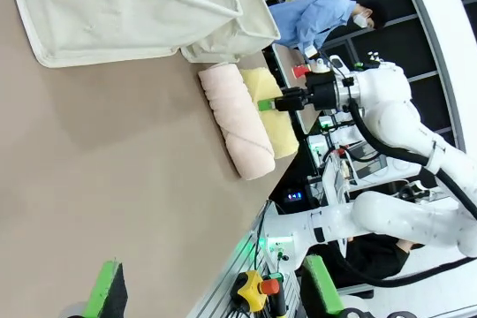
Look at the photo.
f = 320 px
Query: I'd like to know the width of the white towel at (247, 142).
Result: ~2.7 inches
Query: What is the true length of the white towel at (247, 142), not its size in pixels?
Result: ~8.3 inches
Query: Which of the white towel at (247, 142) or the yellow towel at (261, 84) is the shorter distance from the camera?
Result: the white towel
